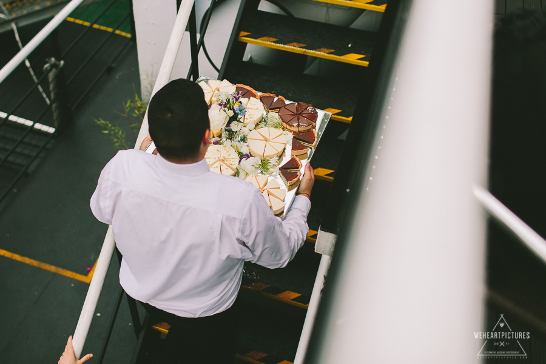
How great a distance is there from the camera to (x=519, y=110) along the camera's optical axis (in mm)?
629

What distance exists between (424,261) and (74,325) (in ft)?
10.4

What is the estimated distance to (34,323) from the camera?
282 centimetres

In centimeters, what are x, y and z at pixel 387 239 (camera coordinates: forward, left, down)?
(44, -14, 7)

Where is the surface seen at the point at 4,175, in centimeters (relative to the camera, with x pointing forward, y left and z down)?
(380, 284, -7)

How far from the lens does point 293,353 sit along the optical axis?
7.23 ft

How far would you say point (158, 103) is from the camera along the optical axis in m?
1.07

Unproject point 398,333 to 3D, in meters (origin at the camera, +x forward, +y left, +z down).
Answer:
(0.38, -0.13, 0.16)

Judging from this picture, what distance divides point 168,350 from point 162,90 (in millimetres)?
1756

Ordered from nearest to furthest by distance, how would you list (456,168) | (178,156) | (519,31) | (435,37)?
1. (456,168)
2. (435,37)
3. (519,31)
4. (178,156)

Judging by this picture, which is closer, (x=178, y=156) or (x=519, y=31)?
(x=519, y=31)

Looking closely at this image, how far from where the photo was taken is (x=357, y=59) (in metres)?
2.37

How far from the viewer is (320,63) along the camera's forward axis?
3590 millimetres

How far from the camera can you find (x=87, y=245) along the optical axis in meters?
3.27

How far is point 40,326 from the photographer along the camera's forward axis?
281cm

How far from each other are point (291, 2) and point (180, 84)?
264cm

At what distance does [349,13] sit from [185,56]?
6.11 feet

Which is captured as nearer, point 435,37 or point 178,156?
point 435,37

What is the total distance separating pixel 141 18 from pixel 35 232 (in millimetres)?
2399

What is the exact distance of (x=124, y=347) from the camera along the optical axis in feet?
9.13

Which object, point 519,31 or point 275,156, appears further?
point 275,156

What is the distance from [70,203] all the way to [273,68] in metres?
2.42

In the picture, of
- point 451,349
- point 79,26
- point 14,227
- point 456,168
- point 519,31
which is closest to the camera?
point 451,349
